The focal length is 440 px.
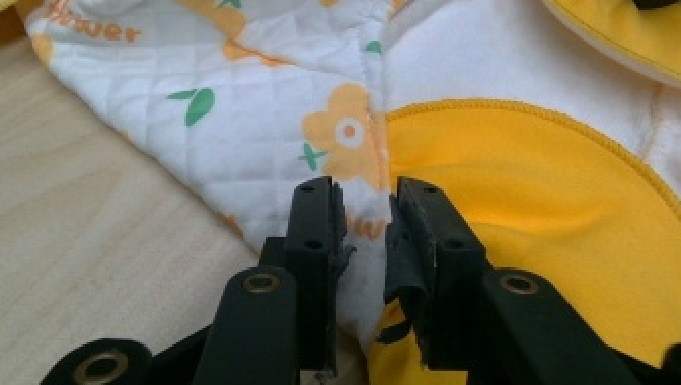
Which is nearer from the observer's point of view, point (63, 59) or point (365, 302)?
point (365, 302)

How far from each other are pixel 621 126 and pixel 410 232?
8.5 centimetres

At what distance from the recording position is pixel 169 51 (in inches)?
5.14

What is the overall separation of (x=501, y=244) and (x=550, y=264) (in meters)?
0.011

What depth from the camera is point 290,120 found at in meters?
0.110

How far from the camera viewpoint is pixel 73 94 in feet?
0.433

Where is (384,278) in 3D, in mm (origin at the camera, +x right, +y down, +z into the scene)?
(9, 17, 88)

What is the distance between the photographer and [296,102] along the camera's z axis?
11.4 cm

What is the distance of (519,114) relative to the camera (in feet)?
0.390

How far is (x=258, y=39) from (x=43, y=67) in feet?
0.233

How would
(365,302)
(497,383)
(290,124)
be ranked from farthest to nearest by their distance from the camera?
1. (290,124)
2. (365,302)
3. (497,383)

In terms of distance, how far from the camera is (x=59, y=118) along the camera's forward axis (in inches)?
5.09

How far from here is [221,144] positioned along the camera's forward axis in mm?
106

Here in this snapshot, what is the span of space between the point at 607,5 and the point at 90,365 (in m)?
0.181

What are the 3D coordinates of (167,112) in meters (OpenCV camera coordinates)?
(-0.045, -0.021, 0.113)

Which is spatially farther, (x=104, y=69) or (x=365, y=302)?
(x=104, y=69)

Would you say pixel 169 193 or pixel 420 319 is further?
pixel 169 193

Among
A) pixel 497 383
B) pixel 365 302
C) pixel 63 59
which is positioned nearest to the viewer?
pixel 497 383

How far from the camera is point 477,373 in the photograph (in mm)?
72

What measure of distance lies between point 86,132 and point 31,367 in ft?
0.215

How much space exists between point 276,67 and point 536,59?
0.082m

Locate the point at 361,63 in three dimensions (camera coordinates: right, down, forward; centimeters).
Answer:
(0.6, -3.5, 12.2)

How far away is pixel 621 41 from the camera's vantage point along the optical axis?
0.456 ft
